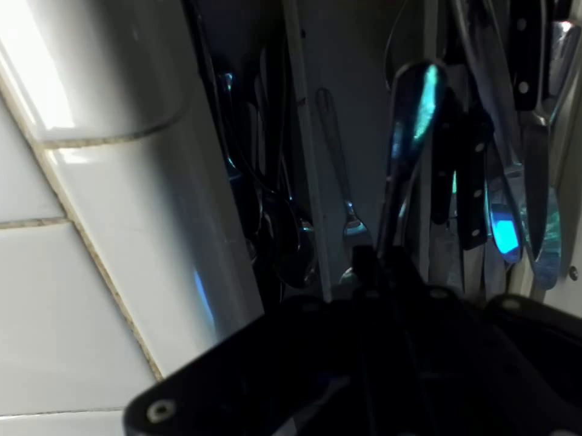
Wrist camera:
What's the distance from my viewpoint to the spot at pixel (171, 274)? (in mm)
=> 160 millimeters
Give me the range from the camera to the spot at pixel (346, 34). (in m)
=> 0.273 meters
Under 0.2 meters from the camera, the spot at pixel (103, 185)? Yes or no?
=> yes
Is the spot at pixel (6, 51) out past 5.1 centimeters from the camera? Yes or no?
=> yes
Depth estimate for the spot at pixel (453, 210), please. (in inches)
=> 12.3 inches
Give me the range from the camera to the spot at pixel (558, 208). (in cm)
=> 32.3 centimeters
